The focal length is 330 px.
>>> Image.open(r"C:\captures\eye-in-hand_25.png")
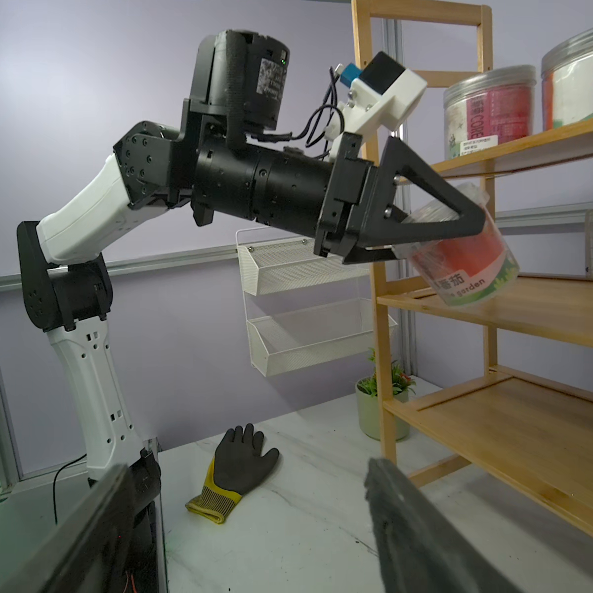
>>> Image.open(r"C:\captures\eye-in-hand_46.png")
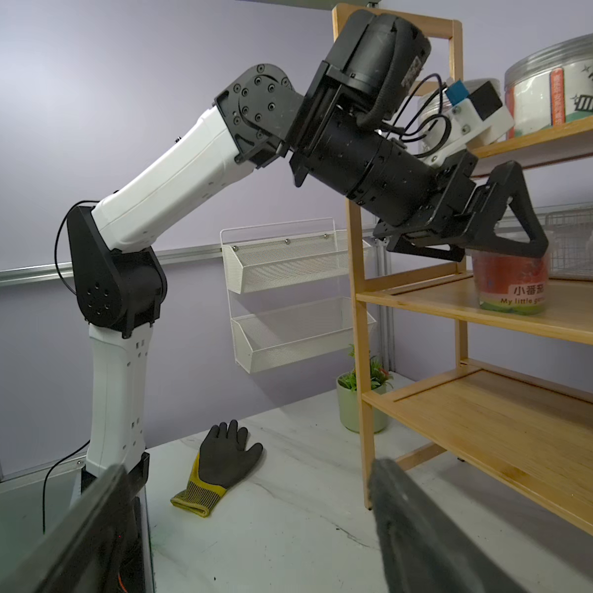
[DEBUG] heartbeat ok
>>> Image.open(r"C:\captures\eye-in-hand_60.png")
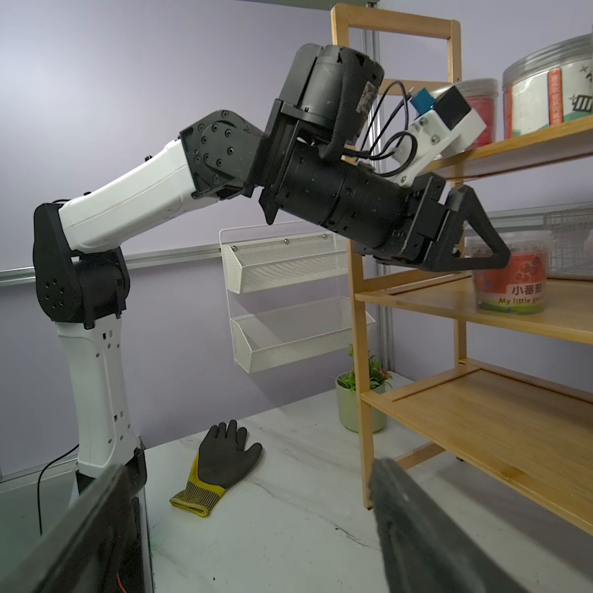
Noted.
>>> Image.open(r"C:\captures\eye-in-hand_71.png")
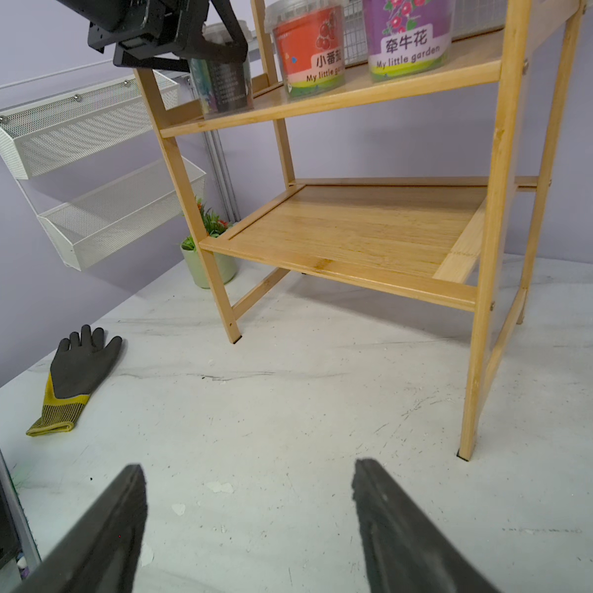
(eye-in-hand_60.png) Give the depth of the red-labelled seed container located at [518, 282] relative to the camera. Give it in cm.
31.3
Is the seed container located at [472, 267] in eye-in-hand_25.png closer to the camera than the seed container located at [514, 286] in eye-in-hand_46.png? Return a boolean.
true
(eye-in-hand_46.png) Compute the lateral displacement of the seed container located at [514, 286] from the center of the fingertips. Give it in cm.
24.8 right
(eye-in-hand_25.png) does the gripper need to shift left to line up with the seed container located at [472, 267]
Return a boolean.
false
